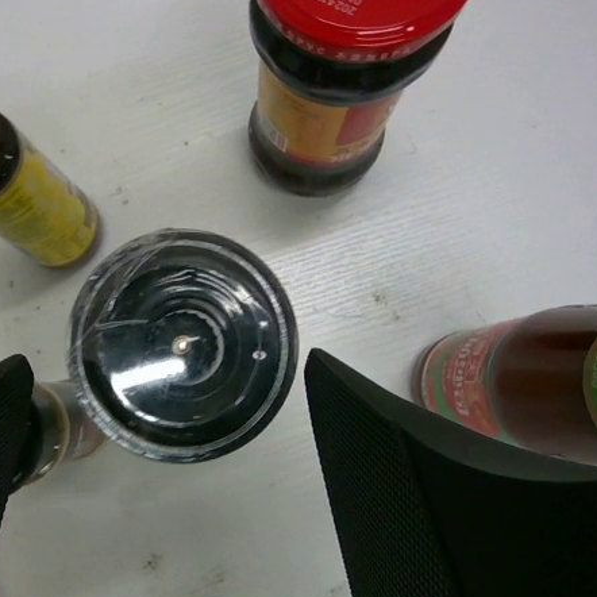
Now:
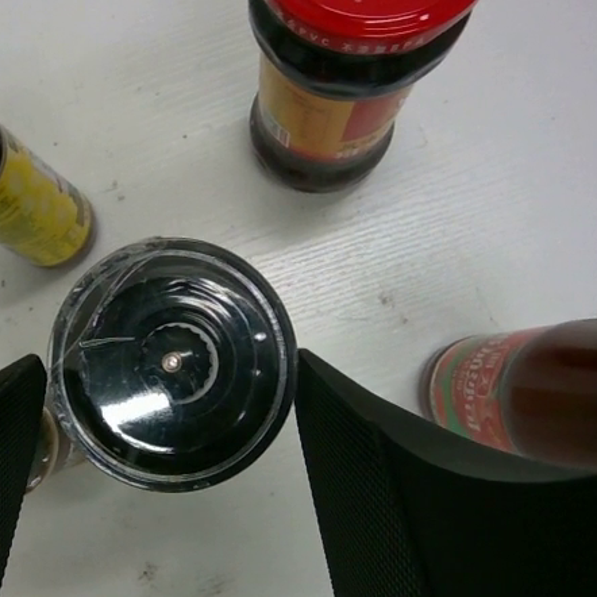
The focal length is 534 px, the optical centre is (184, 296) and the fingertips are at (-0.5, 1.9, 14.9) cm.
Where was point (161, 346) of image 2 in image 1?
[172, 330]
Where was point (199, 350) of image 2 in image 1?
[206, 334]
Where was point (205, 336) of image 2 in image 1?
[212, 322]
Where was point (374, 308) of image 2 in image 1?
[368, 306]
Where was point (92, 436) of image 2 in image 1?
[108, 412]
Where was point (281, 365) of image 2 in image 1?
[283, 345]
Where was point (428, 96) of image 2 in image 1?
[416, 106]
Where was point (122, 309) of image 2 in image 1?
[136, 295]
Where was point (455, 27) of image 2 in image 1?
[439, 38]
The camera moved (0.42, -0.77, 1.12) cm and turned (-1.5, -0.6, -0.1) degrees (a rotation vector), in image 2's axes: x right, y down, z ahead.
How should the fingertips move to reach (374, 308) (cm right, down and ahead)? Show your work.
Match in image 1: (368, 306)
Lens distortion: small
With the camera's turn undone = (368, 306) rotated by (1.5, 0.6, 0.1) degrees = (374, 292)
Parallax in y = 292 - 308 = -16 px
Pixels from centre = 292 - 296 = -4 px
Depth = (focal length * move down - pixels from centre * move ahead) / parallax = (534 * (-0.77) - (-4) * 1.12) / (-16) = (-411.18 - (-4.48)) / (-16) = -406.7 / (-16) = 25.4 cm
Right of the camera = (x - centre x) * depth / focal length = (374 - 184) * 25.4 / 534 = 9.0 cm
Down from the camera = (y - centre y) * depth / focal length = (308 - 296) * 25.4 / 534 = 0.6 cm
Offset = (right, down, depth) - fingertips = (9.0, 0.6, 25.4) - (-0.5, 1.9, 14.9) = (9.5, -1.3, 10.5) cm
Would the fingertips close on that exact spot? no
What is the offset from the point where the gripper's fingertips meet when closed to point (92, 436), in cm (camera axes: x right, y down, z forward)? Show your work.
Match in image 1: (108, 412)
Lens distortion: small
With the camera's turn undone = (108, 412) rotated by (1.5, 0.6, 0.1) degrees = (114, 397)
Parallax in y = 397 - 436 = -39 px
Pixels from centre = 397 - 296 = 101 px
Depth = (focal length * move down - pixels from centre * move ahead) / parallax = (534 * (-0.77) - 101 * 1.12) / (-39) = (-411.18 - 113.12) / (-39) = -524.3 / (-39) = 13.4 cm
Right of the camera = (x - centre x) * depth / focal length = (92 - 184) * 13.4 / 534 = -2.3 cm
Down from the camera = (y - centre y) * depth / focal length = (436 - 296) * 13.4 / 534 = 3.5 cm
Offset = (right, down, depth) - fingertips = (-2.3, 3.5, 13.4) - (-0.5, 1.9, 14.9) = (-1.8, 1.6, -1.5) cm
Would the fingertips close on that exact spot? yes
